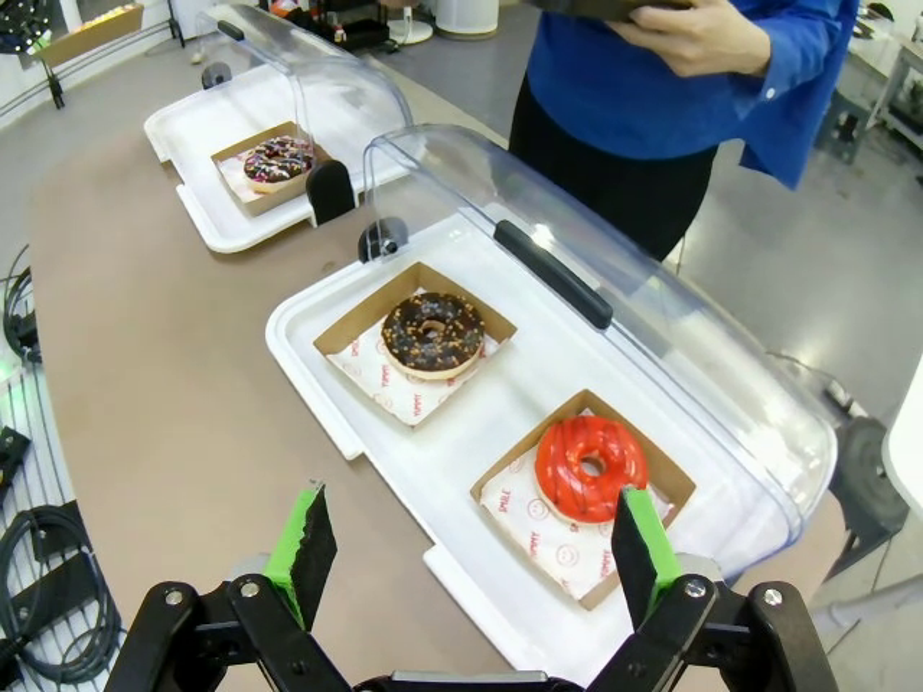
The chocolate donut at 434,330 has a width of 93 mm.
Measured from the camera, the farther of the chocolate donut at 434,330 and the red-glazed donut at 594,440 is the chocolate donut.
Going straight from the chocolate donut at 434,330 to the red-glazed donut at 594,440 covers 176 mm.
